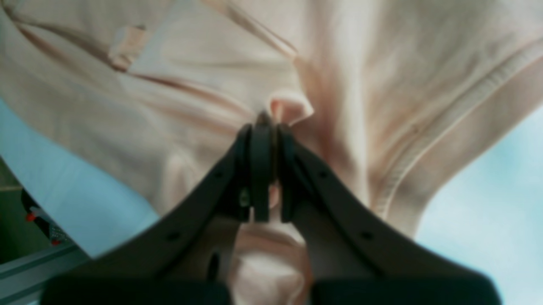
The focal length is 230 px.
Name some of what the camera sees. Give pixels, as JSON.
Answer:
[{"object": "cloth", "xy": [169, 106]}]

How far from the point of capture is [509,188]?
0.426ft

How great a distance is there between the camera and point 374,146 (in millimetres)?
145

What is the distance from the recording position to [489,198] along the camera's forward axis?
133 mm

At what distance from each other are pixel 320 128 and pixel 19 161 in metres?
0.318

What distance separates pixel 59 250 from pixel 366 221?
14.32 inches

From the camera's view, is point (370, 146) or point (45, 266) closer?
point (370, 146)

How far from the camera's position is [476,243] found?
0.136 metres

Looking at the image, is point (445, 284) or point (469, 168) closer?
point (445, 284)

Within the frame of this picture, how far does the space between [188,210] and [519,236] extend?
0.177m

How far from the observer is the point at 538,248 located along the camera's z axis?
125mm

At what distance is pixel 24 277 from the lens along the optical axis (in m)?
0.232

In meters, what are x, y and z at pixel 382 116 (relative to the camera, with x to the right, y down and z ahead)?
(0.069, -0.023, 0.145)

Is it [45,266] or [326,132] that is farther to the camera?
[45,266]

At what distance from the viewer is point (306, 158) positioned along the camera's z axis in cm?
9.3

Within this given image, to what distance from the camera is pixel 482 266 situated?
0.441 feet

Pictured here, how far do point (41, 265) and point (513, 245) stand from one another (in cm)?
41.4

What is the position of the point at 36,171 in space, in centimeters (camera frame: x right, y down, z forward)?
(-24.4, 2.0, 23.7)
